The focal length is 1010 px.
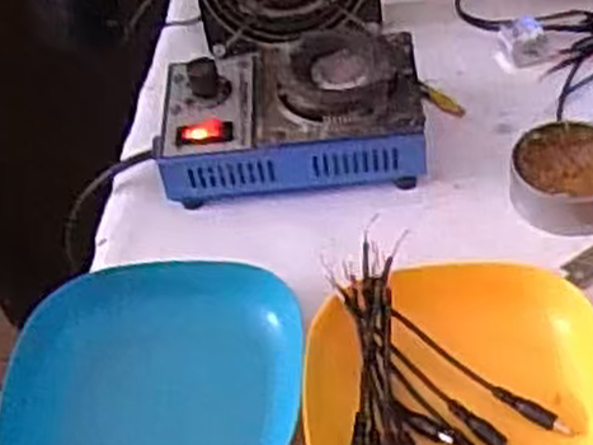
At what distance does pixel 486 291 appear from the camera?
0.495 metres

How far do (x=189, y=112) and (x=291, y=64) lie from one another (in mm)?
66

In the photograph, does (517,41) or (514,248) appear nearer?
(514,248)

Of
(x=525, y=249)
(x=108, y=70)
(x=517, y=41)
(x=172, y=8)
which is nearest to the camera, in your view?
(x=525, y=249)

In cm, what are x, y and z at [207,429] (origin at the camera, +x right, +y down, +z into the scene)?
(-4.2, 9.7, 47.9)

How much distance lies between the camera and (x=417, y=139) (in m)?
0.562

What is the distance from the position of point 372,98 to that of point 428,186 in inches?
2.43

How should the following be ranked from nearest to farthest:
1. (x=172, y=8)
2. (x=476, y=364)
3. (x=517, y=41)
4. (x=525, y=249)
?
(x=476, y=364)
(x=525, y=249)
(x=517, y=41)
(x=172, y=8)

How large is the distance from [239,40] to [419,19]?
0.412ft

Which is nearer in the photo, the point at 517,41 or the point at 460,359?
the point at 460,359

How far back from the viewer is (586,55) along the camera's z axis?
25.18 inches

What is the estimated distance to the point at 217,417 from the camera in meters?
0.482

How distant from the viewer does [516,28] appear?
650mm

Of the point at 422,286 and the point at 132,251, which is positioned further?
the point at 132,251

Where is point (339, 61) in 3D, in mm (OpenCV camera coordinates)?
(25, -92, 580)

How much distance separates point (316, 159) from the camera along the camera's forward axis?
22.47 inches

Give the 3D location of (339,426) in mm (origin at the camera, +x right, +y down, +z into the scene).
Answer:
(19, 91, 453)

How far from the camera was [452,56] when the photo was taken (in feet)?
2.168

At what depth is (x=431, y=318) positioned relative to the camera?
488 mm

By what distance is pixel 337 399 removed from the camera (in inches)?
18.16

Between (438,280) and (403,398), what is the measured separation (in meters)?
0.065

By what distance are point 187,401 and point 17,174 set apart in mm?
596

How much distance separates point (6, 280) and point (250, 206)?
1.906 ft
